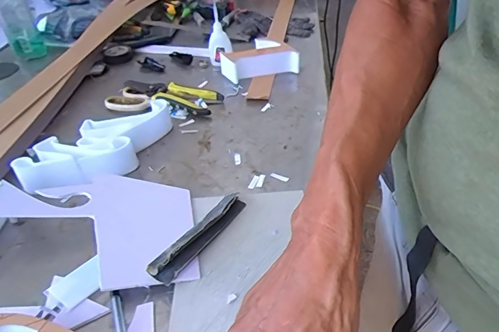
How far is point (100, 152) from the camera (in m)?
0.526
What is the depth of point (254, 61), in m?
0.721
